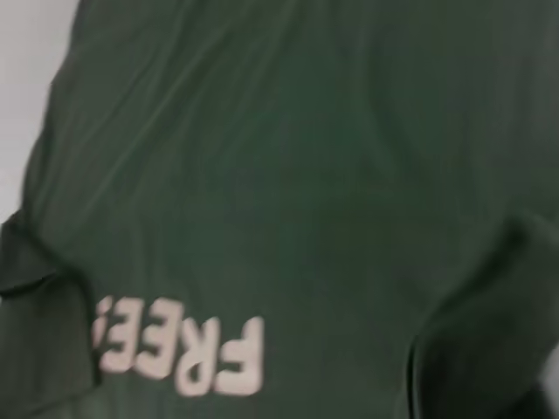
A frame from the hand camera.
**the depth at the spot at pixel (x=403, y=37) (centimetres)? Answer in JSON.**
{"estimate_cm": 33.3}

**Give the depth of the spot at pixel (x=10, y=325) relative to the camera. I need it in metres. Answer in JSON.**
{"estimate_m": 0.485}

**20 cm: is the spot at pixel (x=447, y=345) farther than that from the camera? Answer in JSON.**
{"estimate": true}

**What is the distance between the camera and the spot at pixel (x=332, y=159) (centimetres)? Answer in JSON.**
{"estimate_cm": 33.7}

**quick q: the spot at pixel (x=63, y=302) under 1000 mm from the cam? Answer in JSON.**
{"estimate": true}

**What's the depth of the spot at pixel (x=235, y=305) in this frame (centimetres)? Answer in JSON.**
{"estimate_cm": 34.8}

